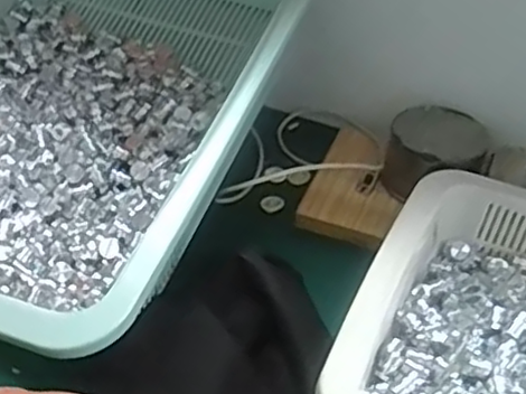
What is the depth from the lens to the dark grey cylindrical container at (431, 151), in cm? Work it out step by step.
Opposite edges: (385, 154), (489, 154)
Actual span across the line of sight ≈ 8.6 cm
Span in the image = 489 − 385 = 104 px
Focal length ≈ 720 px
Distance from the camera = focal length × actual span ÷ span in the image = 720 × 8.6 ÷ 104 = 59.5 cm
